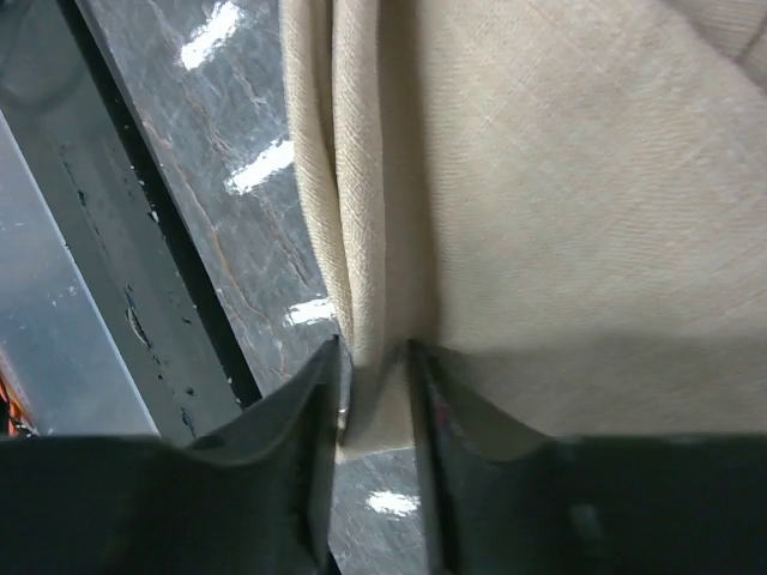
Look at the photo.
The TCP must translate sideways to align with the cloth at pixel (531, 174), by 3.8 cm to the right.
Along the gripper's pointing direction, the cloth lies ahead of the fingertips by 1.4 cm.
